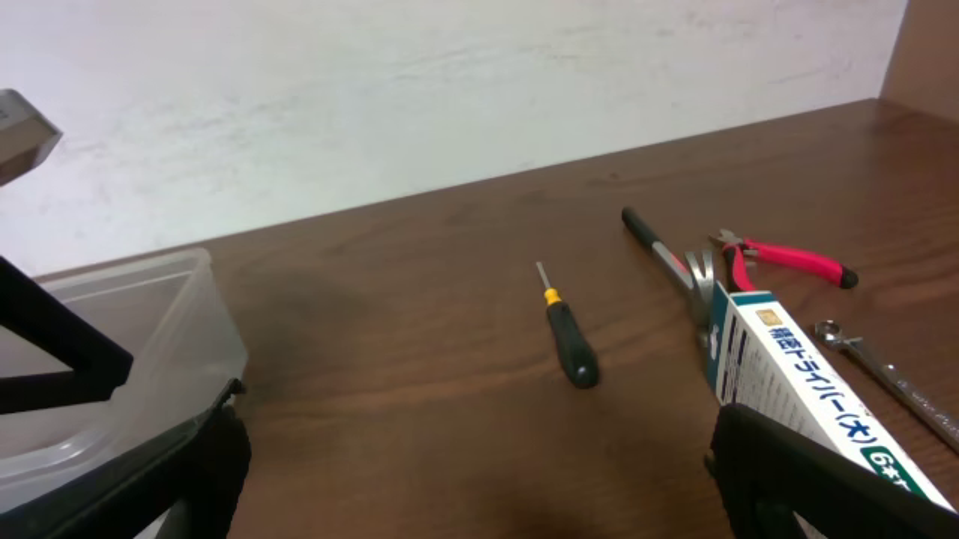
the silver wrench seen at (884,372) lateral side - Right
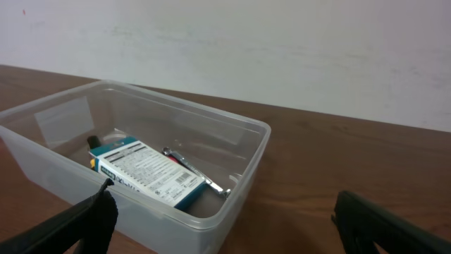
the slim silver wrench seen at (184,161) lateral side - Left
